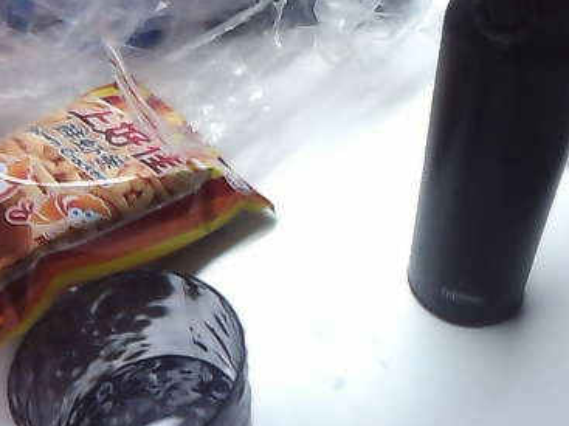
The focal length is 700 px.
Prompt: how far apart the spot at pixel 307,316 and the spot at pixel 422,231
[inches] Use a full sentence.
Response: The real-world distance between the spot at pixel 307,316 and the spot at pixel 422,231 is approximately 3.0 inches.

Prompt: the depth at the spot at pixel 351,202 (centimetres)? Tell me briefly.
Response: The depth of the spot at pixel 351,202 is 42.7 centimetres.

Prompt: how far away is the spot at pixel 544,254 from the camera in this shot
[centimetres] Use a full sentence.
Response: The spot at pixel 544,254 appears at a camera distance of 39.3 centimetres.

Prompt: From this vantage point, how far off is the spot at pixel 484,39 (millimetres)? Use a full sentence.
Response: From where the picture was taken, the spot at pixel 484,39 is about 246 millimetres away.

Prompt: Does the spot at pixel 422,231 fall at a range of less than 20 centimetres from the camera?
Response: No

